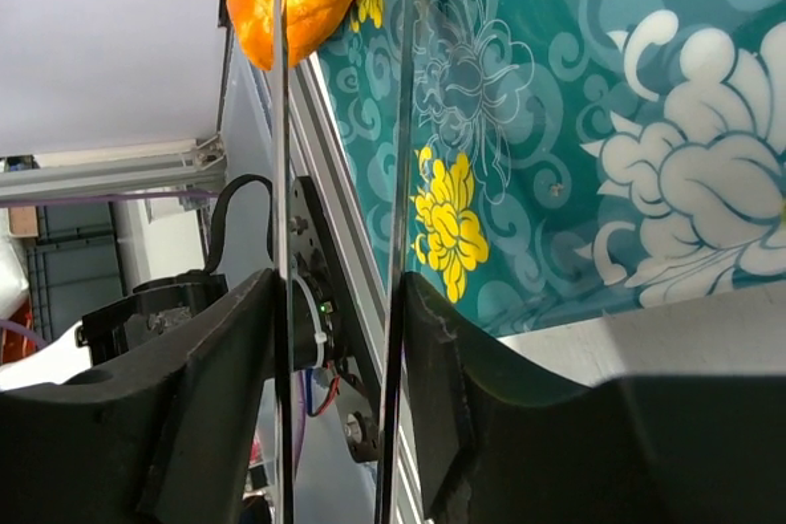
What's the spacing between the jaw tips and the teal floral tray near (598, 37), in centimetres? 9.5 cm.
